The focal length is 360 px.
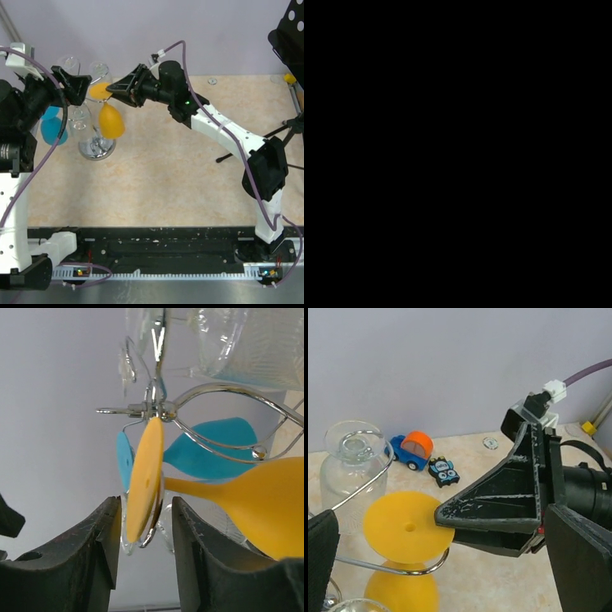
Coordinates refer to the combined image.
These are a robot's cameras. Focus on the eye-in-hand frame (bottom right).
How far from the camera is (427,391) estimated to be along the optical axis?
74.2 cm

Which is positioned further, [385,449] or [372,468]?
[385,449]

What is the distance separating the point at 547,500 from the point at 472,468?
549 millimetres

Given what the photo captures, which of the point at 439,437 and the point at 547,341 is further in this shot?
the point at 439,437

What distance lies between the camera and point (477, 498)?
11.31 inches

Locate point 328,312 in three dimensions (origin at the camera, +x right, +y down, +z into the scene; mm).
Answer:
(-201, -224, 534)

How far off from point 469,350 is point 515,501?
19.27 inches

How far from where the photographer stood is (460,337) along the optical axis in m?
0.67

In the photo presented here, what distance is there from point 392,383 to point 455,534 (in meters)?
0.46

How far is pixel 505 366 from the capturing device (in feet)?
2.57

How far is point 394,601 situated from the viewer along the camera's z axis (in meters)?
0.32

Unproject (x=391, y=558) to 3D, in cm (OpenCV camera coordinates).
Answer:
(-5.1, 7.3, 26.0)

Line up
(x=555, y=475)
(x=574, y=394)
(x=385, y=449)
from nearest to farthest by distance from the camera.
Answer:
(x=555, y=475) < (x=385, y=449) < (x=574, y=394)

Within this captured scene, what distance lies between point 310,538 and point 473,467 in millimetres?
723

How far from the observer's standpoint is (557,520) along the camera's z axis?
0.14m

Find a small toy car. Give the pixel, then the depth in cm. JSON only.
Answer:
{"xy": [409, 448], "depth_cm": 74.9}

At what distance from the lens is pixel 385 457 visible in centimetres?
33.1

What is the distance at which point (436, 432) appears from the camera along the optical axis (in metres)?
0.85
